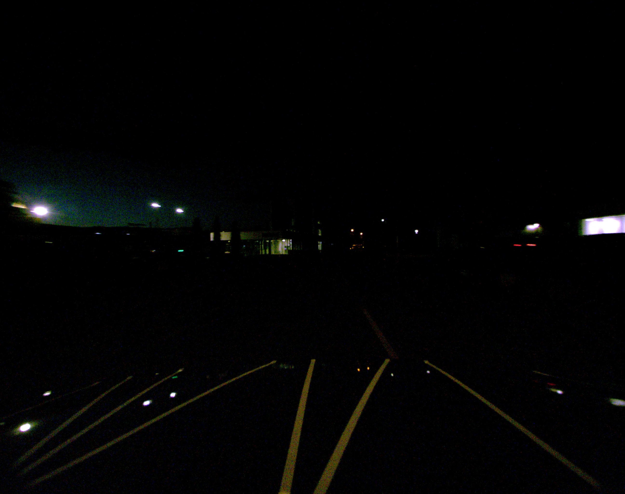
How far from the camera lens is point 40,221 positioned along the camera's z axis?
1483 inches

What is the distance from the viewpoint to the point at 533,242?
16.8 metres

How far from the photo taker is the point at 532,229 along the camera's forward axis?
105 ft

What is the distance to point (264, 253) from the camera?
45.3 metres

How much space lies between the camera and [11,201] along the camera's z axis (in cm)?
1535

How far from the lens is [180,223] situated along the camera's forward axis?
3576 cm

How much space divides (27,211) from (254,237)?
2852cm

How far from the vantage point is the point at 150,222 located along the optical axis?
63873 mm

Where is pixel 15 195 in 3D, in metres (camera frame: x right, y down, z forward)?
(-21.84, -3.93, 16.08)

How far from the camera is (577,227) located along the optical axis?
23.0 meters

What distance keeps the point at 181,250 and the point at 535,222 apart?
182 feet

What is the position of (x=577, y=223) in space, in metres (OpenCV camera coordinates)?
(27.64, -2.74, 23.02)

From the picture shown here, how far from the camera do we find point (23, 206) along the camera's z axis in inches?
626

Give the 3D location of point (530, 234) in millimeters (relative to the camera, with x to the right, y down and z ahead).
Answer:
(31717, -2207, 32144)
